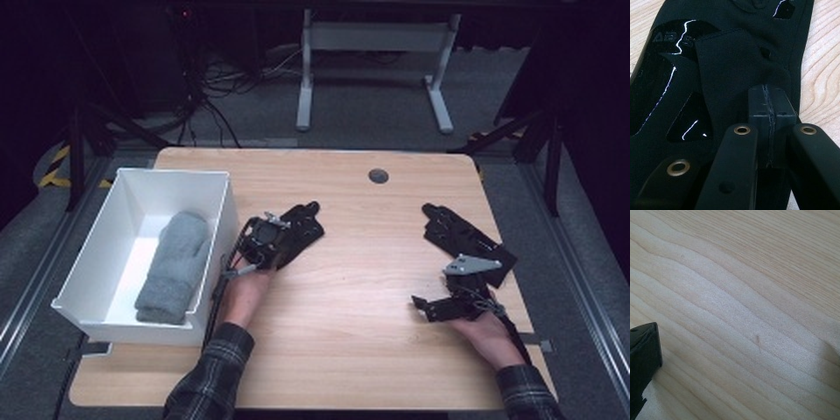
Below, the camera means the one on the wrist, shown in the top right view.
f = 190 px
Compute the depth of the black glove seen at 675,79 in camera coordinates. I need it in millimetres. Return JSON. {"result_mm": 98}
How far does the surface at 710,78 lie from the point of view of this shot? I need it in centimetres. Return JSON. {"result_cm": 10.1}
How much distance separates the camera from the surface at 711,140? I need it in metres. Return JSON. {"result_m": 0.097}
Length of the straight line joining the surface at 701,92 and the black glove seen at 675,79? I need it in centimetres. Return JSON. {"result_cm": 1.4}
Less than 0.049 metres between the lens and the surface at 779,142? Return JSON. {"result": false}
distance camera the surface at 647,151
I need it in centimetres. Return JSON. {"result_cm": 9.3}
